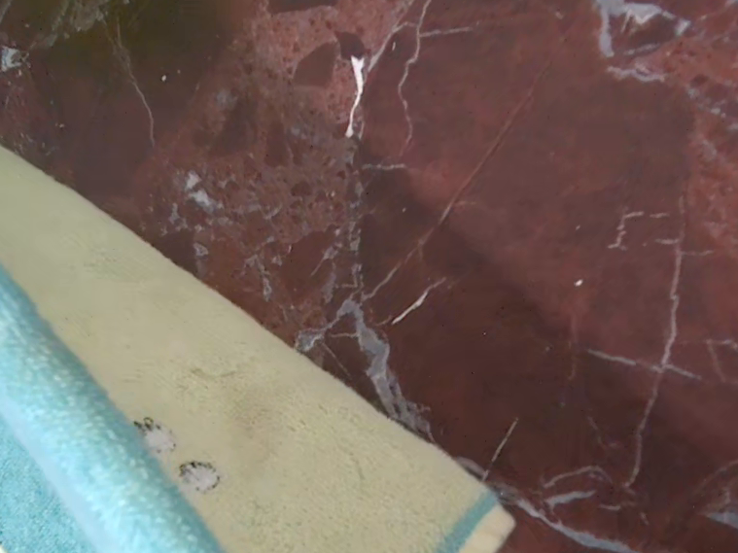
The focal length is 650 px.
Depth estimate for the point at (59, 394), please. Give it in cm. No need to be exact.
approx. 10 cm
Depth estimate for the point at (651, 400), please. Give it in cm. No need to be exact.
approx. 18 cm
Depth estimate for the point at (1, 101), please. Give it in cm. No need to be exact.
approx. 28 cm
